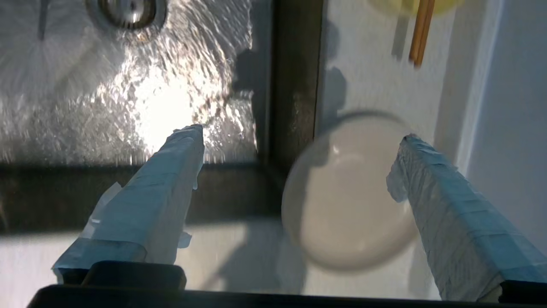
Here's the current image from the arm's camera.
Seen from the camera, the point at <208, 229> lies at a depth of 336 mm.
Between the point at <208, 229> and the point at <391, 146>, the distance is 248 mm.
The estimated depth of the point at <391, 146> from the camera is 340 mm.
